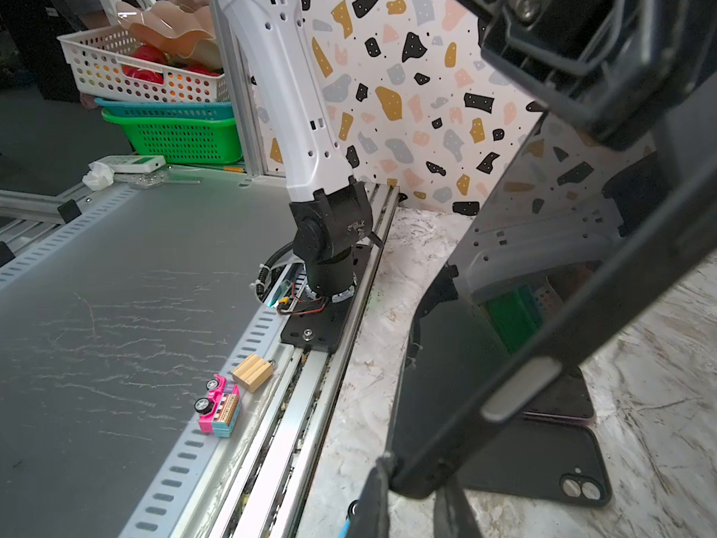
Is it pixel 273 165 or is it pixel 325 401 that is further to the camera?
pixel 273 165

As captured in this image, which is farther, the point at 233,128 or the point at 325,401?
the point at 233,128

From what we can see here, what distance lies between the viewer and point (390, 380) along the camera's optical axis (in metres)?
0.416

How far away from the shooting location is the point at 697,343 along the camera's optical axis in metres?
0.425

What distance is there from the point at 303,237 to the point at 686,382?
0.481 meters

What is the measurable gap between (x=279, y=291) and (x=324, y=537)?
0.960ft

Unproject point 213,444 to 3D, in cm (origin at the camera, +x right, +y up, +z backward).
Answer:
(-13.3, -15.6, -37.2)

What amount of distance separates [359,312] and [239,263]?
0.201 meters

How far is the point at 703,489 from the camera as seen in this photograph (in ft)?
0.988

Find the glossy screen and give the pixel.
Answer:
(463, 348)

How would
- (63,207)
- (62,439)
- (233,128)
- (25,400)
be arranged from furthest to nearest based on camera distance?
(233,128) > (63,207) > (25,400) > (62,439)

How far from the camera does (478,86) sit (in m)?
0.614

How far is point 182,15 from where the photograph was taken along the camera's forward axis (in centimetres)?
80.0

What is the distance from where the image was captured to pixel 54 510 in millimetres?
340

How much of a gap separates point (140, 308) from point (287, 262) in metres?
0.186

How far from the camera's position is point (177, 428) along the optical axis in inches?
15.18

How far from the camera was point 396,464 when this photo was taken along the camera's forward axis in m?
0.090

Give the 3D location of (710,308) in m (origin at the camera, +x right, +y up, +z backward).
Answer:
(0.517, -0.054, -0.469)
